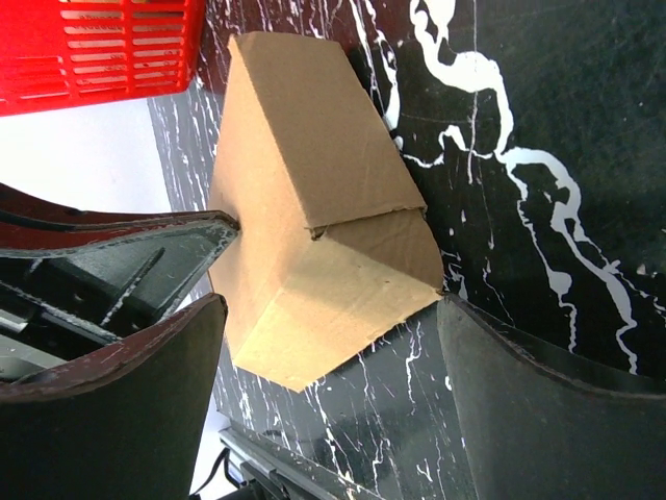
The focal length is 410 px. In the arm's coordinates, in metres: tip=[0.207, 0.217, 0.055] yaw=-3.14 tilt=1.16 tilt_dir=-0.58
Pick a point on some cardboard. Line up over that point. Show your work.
Cardboard: pixel (334, 259)
Going straight down, the gripper lands at: (370, 298)
Error right in the image ≈ 0.001 m
Error up in the image ≈ 0.019 m
Image right, in the arm's axes = (cos(yaw), sin(yaw)) = (cos(-3.14), sin(-3.14)) = (-1.000, -0.002)
Image up, in the arm's axes = (-sin(yaw), cos(yaw)) = (0.002, -1.000)
Move = error right × image right + error up × image up = 0.001 × (-1.000, -0.002) + 0.019 × (0.002, -1.000) = (-0.001, -0.019) m
Target = tip + move = (0.207, 0.217) + (-0.001, -0.019) = (0.206, 0.198) m
Length of the move = √((-0.001)² + (-0.019)²) = 0.019 m
Lined up before moving (within 0.02 m)? 0.019 < 0.02, so yes
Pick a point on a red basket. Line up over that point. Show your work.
Red basket: pixel (70, 52)
Going straight down, the gripper lands at: (370, 298)
Error right in the image ≈ -0.319 m
Error up in the image ≈ 0.116 m
Image right, in the arm's axes = (cos(yaw), sin(yaw)) = (cos(-3.14), sin(-3.14)) = (-1.000, -0.002)
Image up, in the arm's axes = (-sin(yaw), cos(yaw)) = (0.002, -1.000)
Move = error right × image right + error up × image up = -0.319 × (-1.000, -0.002) + 0.116 × (0.002, -1.000) = (0.319, -0.115) m
Target = tip + move = (0.207, 0.217) + (0.319, -0.115) = (0.526, 0.102) m
Length of the move = √(0.319² + (-0.115)²) = 0.339 m
Lined up before moving (within 0.02 m)? 0.339 ≥ 0.02, so no
